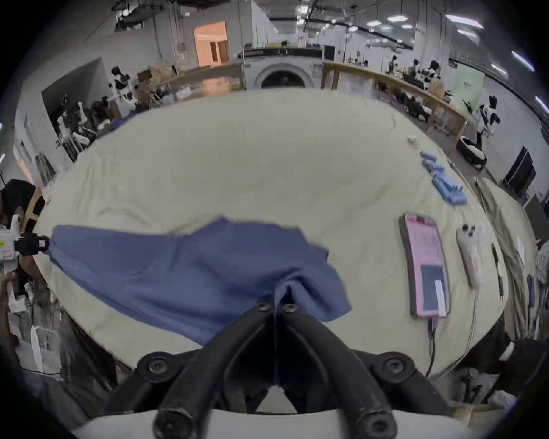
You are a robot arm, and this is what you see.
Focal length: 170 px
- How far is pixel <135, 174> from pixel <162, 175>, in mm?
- Looks like 108mm.
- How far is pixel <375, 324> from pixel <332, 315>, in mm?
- Looks like 59mm.
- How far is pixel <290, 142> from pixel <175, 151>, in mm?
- Looks like 282mm.
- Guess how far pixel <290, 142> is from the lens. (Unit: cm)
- It's 34.6cm away.
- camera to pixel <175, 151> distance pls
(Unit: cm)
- 35.6cm.
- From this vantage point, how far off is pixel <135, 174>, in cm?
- Its depth is about 31.8cm.
